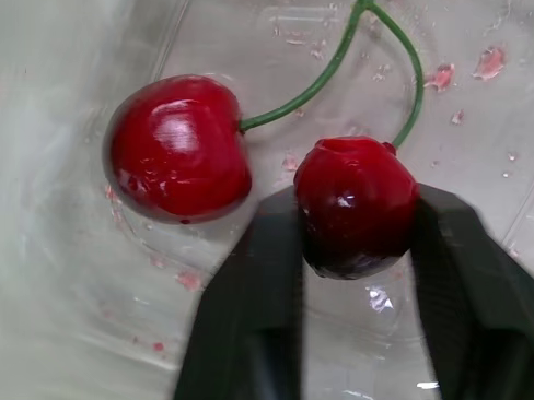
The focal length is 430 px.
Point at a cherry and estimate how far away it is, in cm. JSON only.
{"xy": [175, 161], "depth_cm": 8.8}
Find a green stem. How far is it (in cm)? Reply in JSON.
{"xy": [364, 2], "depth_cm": 10.0}
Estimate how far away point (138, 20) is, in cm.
9.7
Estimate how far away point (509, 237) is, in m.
0.112
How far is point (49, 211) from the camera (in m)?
0.106
